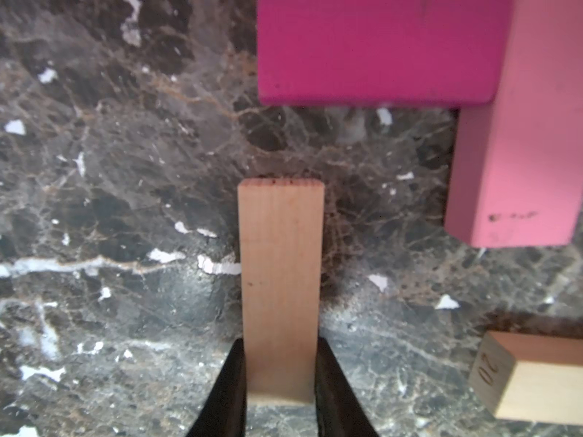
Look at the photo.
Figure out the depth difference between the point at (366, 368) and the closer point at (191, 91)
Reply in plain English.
The camera's distance to the point at (366, 368) is greater than its distance to the point at (191, 91) by 1.2 inches.

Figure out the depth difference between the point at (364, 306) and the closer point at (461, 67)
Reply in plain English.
The camera's distance to the point at (364, 306) is greater than its distance to the point at (461, 67) by 1.4 inches.

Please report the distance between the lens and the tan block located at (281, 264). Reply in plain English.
The tan block located at (281, 264) has a depth from the camera of 3.0 inches.

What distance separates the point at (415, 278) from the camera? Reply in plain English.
The point at (415, 278) sits 3.7 inches from the camera.

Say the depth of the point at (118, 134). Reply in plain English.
In this image, the depth of the point at (118, 134) is roughly 3.0 inches.

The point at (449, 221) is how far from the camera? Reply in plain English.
The estimated depth of the point at (449, 221) from the camera is 3.3 inches.

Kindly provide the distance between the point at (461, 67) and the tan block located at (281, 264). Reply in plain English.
From the point at (461, 67) to the tan block located at (281, 264) it is 2.7 inches.

